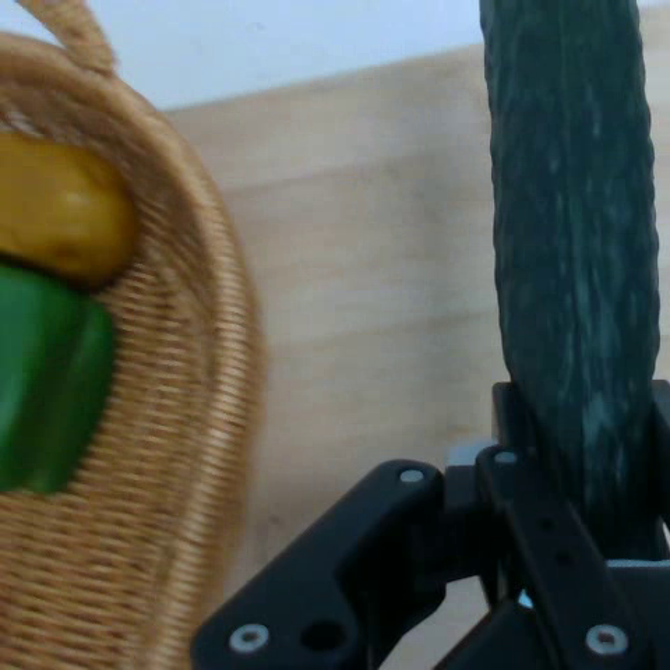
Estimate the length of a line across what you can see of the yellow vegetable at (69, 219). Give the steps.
Actual size ~ 5.2 cm
Edge pixels: (69, 145), (69, 281)
Apparent size = 281 - 145 = 136 px
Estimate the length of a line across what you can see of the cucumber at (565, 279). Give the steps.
Actual size ~ 3.4 cm
Edge pixels: (496, 283), (656, 274)
Apparent size = sqrt((656 - 496)**2 + (283 - 274)**2) = 160 px
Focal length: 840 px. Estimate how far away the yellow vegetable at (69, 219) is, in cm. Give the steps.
Depth = focal length * actual size / apparent size = 840 * 5.2 / 136 = 32.1 cm
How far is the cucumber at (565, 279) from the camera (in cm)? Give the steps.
Depth = focal length * actual size / apparent size = 840 * 3.4 / 160 = 17.9 cm
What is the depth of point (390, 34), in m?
0.382
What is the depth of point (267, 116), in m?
0.375
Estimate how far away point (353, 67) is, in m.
0.379
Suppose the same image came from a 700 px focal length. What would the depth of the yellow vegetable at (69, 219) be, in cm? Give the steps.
Depth = focal length * actual size / apparent size = 700 * 5.2 / 136 = 26.8 cm
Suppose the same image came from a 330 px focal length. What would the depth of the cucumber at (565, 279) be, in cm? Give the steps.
Depth = focal length * actual size / apparent size = 330 * 3.4 / 160 = 7.0 cm
